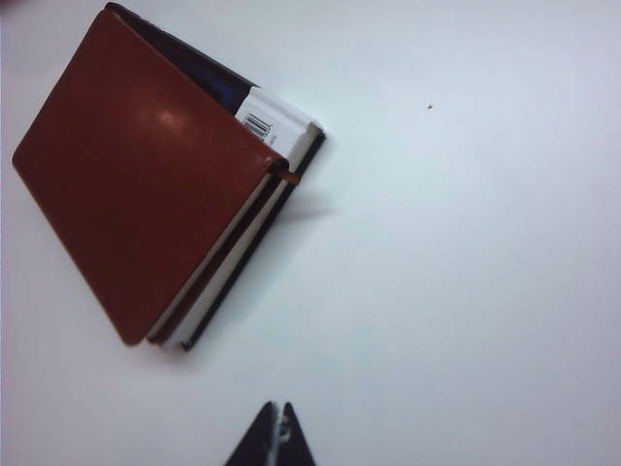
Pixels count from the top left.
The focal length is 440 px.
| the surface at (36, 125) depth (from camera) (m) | 0.354 |
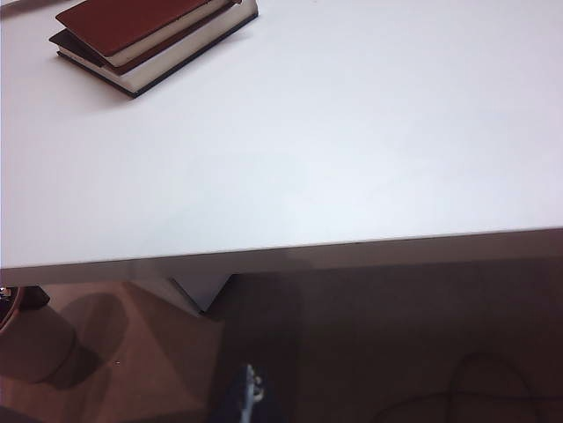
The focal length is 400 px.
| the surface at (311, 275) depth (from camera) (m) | 1.109 |
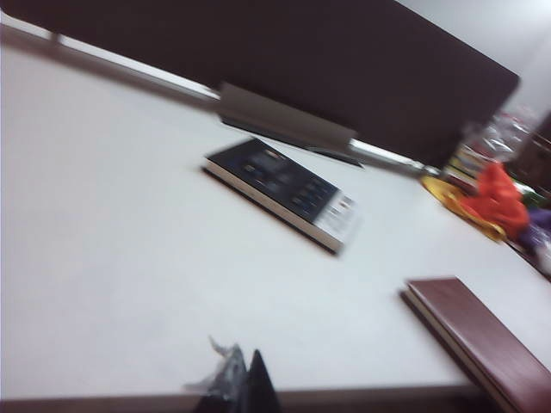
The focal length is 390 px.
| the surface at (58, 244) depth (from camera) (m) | 0.361 |
